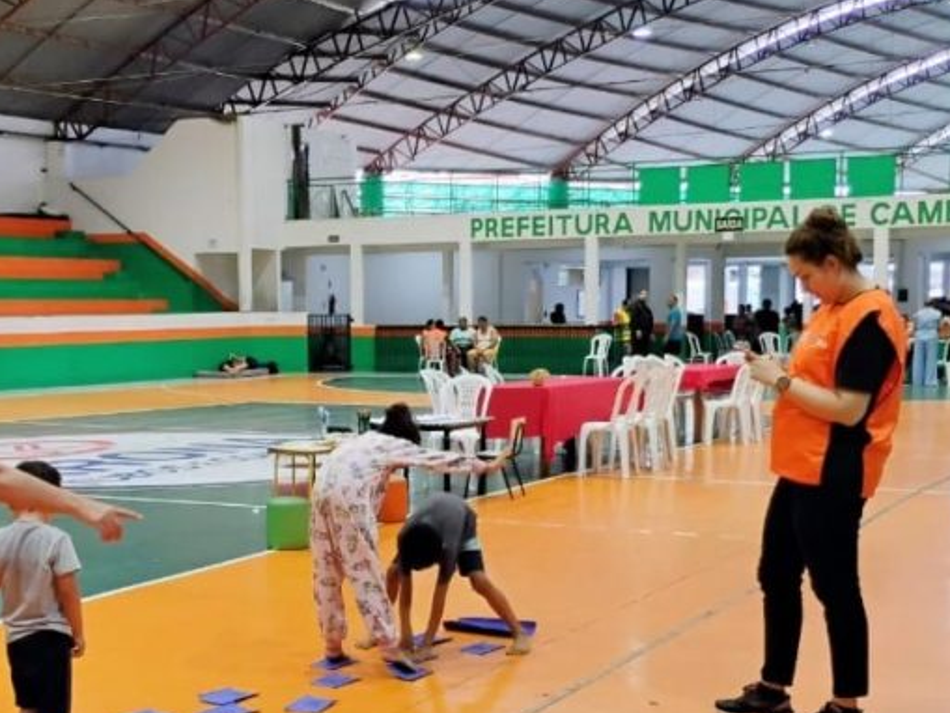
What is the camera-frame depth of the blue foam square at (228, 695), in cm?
665.8
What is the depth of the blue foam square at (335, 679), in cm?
693.4
